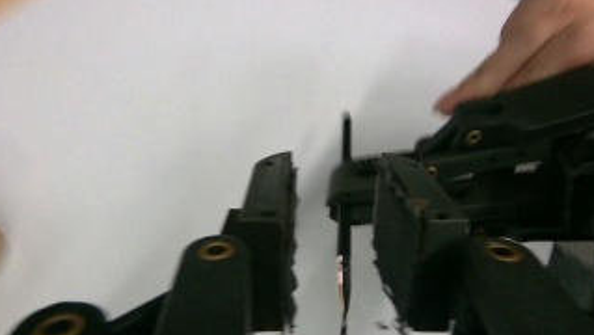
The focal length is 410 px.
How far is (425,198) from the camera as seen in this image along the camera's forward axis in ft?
0.277

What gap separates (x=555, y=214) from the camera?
6.67 inches

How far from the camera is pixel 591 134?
14.2 centimetres

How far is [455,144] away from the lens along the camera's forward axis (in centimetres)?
15.6

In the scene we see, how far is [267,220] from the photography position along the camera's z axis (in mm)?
80

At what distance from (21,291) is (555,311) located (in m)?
0.301

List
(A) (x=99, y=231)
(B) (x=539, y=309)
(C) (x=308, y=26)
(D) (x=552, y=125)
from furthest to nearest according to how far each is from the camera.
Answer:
(C) (x=308, y=26) > (A) (x=99, y=231) > (D) (x=552, y=125) > (B) (x=539, y=309)

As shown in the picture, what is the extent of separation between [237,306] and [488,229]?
6.08 inches

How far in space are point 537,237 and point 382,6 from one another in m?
0.317

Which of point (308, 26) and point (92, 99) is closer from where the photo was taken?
point (92, 99)

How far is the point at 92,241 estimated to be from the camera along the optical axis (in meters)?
0.279

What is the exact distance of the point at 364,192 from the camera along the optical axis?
17.7cm

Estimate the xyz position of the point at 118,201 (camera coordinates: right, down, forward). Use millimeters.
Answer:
(-131, 25, 295)

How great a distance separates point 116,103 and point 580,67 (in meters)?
0.316

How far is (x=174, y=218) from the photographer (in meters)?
0.293

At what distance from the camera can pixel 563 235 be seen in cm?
17.5

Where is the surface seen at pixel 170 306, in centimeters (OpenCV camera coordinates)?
(-1.9, 2.1, 6.0)

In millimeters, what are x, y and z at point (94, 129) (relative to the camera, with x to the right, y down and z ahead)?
(-162, -30, 322)

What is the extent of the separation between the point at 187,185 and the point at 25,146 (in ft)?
0.421

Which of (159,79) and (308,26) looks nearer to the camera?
(159,79)

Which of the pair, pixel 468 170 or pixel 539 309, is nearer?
pixel 539 309

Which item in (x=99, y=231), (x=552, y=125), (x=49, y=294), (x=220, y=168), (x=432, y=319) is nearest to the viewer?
(x=432, y=319)
